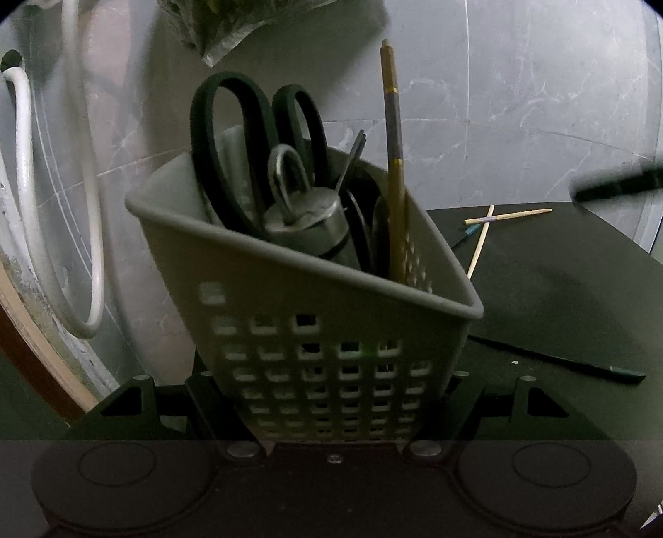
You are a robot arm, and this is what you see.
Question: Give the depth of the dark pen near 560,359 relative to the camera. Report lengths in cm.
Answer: 21.6 cm.

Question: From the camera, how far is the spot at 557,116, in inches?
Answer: 15.5 in.

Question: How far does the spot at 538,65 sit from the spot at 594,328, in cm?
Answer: 42.5 cm.

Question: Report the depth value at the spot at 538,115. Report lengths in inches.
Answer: 15.4 in.

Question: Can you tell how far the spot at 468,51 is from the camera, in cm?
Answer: 32.0 cm.

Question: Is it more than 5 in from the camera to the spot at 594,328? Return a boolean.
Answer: True

